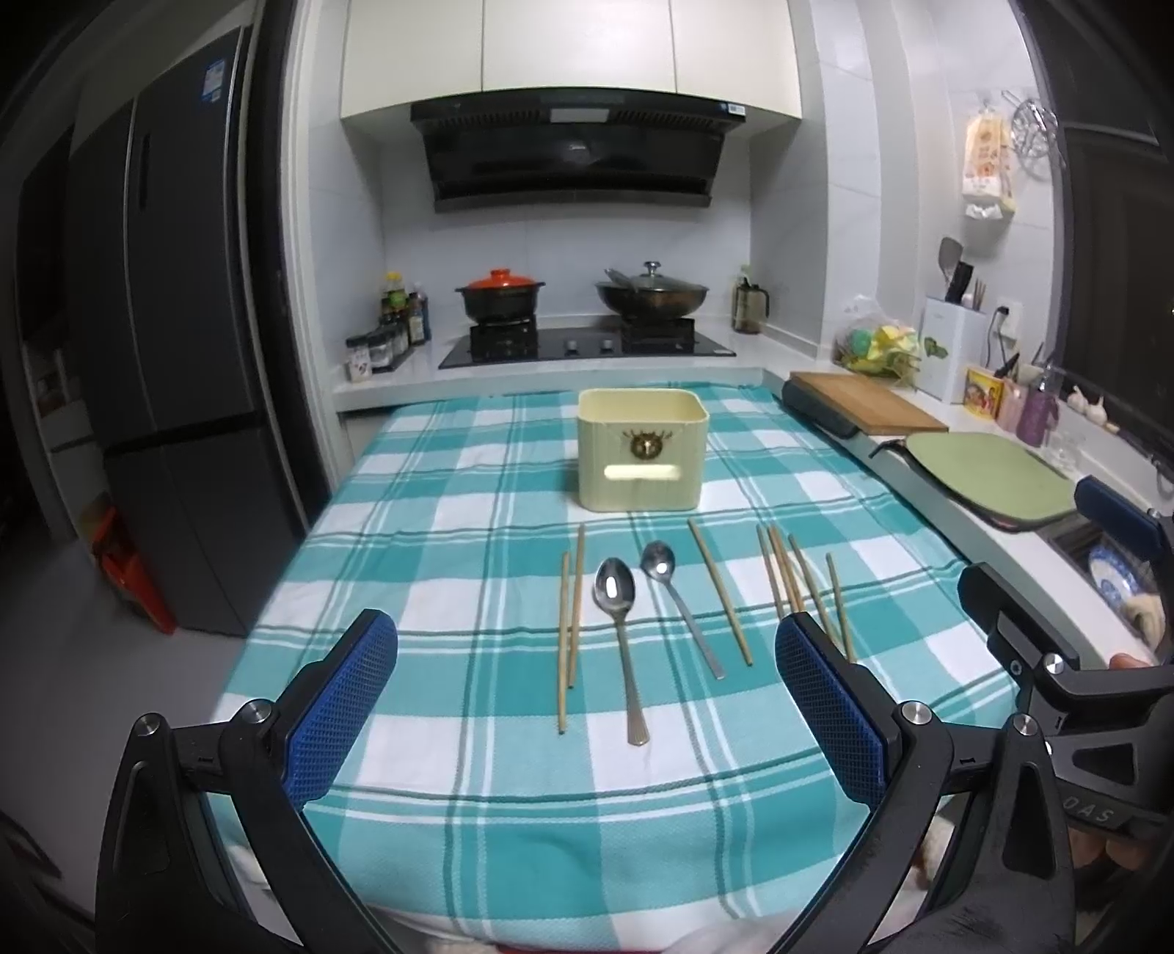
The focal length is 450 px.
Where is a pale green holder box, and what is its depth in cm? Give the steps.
Location: (642, 439)
Endpoints: (578, 450), (705, 448)
Span in pixels = sqrt((705 - 578)^2 + (450 - 448)^2) = 127 px
True span: about 15.4 cm
Distance from the camera = focal length * true span / span in pixels = 450 * 15.4 / 127 = 54.6 cm
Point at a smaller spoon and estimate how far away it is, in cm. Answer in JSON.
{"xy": [658, 561], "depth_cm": 46.7}
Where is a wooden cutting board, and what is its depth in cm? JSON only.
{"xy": [866, 402], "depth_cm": 73.6}
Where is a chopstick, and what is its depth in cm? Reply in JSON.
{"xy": [695, 528], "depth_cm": 54.0}
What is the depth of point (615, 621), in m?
0.41
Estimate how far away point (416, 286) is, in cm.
130.1
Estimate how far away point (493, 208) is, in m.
1.26
